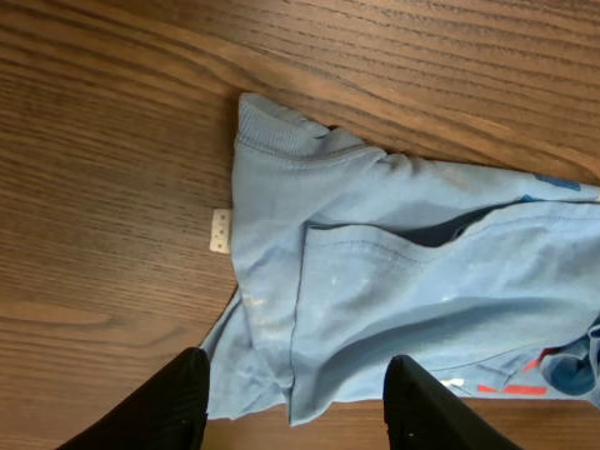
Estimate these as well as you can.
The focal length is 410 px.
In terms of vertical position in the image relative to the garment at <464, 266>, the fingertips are further down.
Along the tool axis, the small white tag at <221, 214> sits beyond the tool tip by 121 millimetres.
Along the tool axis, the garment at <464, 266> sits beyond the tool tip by 124 millimetres.
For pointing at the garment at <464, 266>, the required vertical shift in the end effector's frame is down.
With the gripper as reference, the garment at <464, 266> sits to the right.
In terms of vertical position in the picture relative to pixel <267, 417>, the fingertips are further up.
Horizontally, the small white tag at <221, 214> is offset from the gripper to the left.
